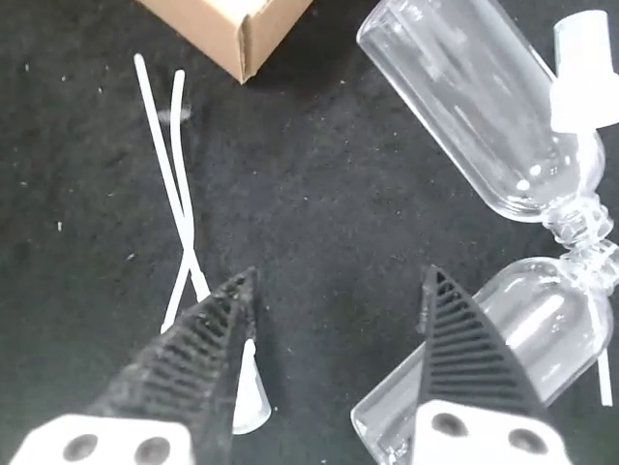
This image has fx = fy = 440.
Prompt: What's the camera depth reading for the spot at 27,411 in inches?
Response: 6.4 inches.

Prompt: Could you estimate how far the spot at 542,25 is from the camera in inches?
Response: 7.3 inches.

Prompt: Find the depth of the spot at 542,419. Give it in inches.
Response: 3.1 inches.

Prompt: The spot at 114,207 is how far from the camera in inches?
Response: 6.6 inches.

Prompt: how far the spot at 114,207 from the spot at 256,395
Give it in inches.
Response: 3.5 inches.

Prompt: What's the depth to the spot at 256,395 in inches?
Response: 6.6 inches.

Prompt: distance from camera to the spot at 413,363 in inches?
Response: 6.8 inches.

